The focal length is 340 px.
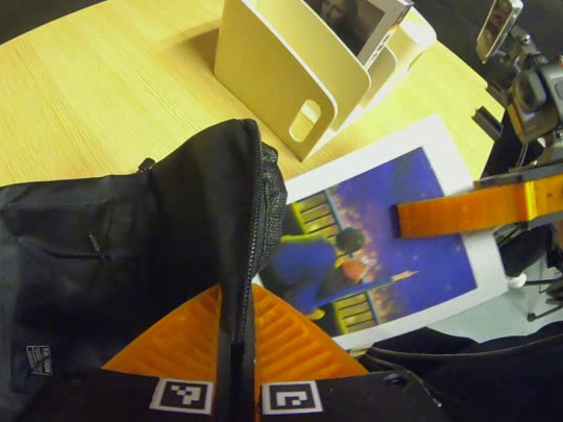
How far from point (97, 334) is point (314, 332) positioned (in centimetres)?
23.9

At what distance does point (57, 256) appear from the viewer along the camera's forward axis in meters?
0.268

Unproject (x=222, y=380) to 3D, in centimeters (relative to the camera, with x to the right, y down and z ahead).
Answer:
(-1.4, 5.5, 8.2)

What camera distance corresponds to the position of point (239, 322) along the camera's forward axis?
0.112 metres

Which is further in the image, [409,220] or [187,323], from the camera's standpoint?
[409,220]

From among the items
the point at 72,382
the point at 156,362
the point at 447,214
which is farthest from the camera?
the point at 447,214

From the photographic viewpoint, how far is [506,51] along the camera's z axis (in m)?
0.251

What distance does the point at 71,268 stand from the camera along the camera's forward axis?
270mm

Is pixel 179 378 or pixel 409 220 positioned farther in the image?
pixel 409 220

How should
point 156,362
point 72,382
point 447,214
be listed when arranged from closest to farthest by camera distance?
point 72,382
point 156,362
point 447,214

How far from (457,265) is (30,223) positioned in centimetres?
37.7

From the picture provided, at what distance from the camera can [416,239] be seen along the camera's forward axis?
0.235 meters

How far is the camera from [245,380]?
0.084 metres

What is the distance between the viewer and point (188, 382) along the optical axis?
0.242 feet

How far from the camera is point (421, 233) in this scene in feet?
0.748

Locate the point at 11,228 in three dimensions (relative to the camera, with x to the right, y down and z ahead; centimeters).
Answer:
(-26.3, 3.2, 25.2)

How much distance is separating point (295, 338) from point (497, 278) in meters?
0.187

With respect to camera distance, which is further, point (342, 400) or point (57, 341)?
point (57, 341)

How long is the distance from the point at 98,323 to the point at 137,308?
0.135 feet

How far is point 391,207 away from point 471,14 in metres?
1.274

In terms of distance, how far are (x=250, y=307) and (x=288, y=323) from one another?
0.016m

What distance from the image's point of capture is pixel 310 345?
0.103 metres

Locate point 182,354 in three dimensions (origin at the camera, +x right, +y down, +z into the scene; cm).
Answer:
(-2.8, 5.2, 9.1)
